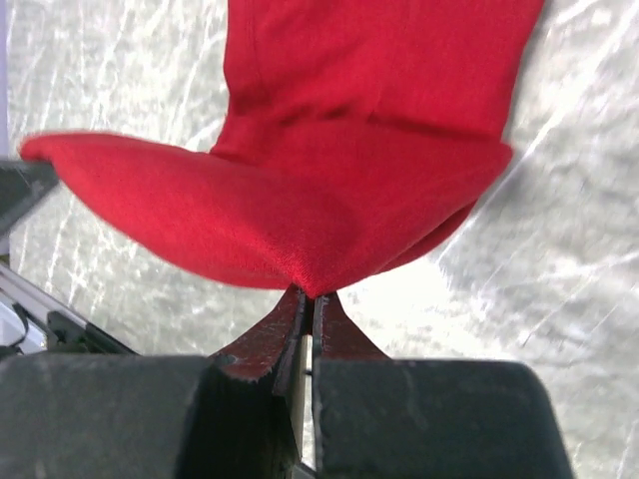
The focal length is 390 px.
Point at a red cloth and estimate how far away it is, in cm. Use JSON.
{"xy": [357, 149], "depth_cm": 28.0}
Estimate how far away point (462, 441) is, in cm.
2.9
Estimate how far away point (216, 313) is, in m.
0.400
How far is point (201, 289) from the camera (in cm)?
40.7
